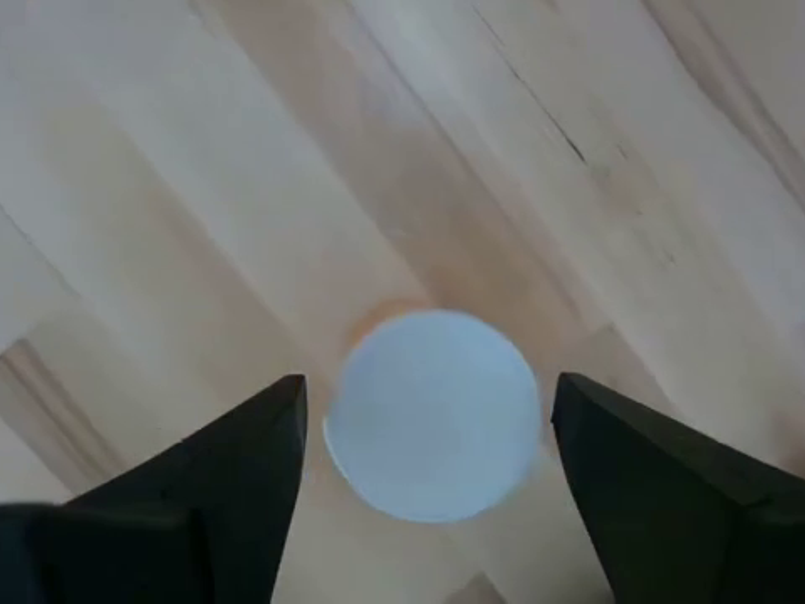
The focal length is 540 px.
> Along the viewing direction, how far away is the orange medicine bottle seen at (430, 416)? [m]
0.11 metres.
